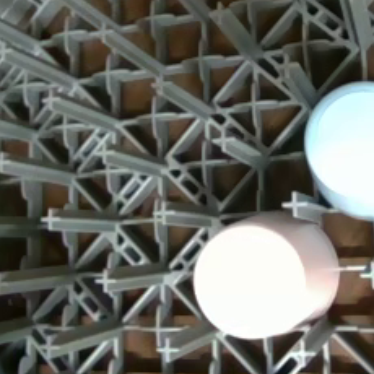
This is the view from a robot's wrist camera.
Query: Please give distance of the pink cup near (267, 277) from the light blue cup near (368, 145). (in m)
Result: The distance of the pink cup near (267, 277) from the light blue cup near (368, 145) is about 0.081 m.
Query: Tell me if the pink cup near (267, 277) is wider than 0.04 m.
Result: Yep
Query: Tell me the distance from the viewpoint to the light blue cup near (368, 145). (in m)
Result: The light blue cup near (368, 145) has a depth from the camera of 0.252 m.
